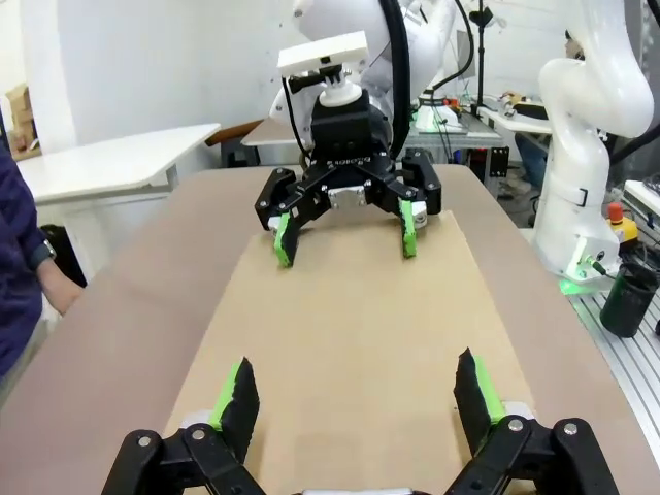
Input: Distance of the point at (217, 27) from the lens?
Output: 254 cm
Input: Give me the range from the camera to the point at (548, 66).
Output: 54 cm
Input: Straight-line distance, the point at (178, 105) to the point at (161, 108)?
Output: 30 cm
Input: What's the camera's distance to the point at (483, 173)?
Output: 171 cm
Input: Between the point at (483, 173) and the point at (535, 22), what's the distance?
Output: 202 cm
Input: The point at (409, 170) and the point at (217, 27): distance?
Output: 301 cm
